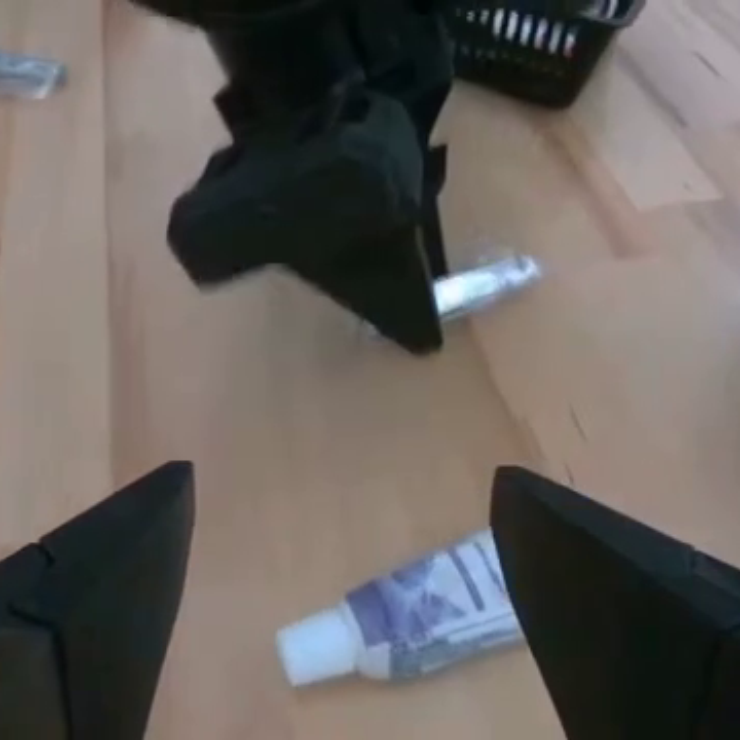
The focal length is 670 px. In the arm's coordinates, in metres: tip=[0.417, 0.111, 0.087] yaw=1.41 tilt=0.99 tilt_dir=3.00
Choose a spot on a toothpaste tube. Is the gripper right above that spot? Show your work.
Toothpaste tube: at (405, 613)
Spot straight below the gripper: (344, 625)
Offset right in the image ≈ 0.016 m
Offset up in the image ≈ 0.002 m
Image right, in the arm's axes = (cos(yaw), sin(yaw)) = (cos(1.41), sin(1.41)) = (0.160, 0.987)
Image up, in the arm's axes = (-sin(yaw), cos(yaw)) = (-0.987, 0.160)
Move = offset right · image right + offset up · image up = 0.016 · (0.160, 0.987) + 0.002 · (-0.987, 0.160) = (0.001, 0.016) m
Goal = tip + move = (0.417, 0.111) + (0.001, 0.016) = (0.418, 0.127) m
Distance to move = √(0.001² + 0.016²) = 0.016 m
Lined up (within 0.02 m)? 0.016 < 0.02, so yes
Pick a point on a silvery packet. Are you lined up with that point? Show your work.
Silvery packet: at (484, 286)
Spot straight below the gripper: (344, 625)
Offset right in the image ≈ 0.059 m
Offset up in the image ≈ 0.127 m
Image right, in the arm's axes = (cos(yaw), sin(yaw)) = (cos(1.41), sin(1.41)) = (0.160, 0.987)
Image up, in the arm's axes = (-sin(yaw), cos(yaw)) = (-0.987, 0.160)
Move = offset right · image right + offset up · image up = 0.059 · (0.160, 0.987) + 0.127 · (-0.987, 0.160) = (-0.116, 0.079) m
Goal = tip + move = (0.417, 0.111) + (-0.116, 0.079) = (0.301, 0.190) m
Distance to move = √((-0.116)² + 0.079²) = 0.140 m
Lined up (within 0.02 m)? 0.140 ≥ 0.02, so no
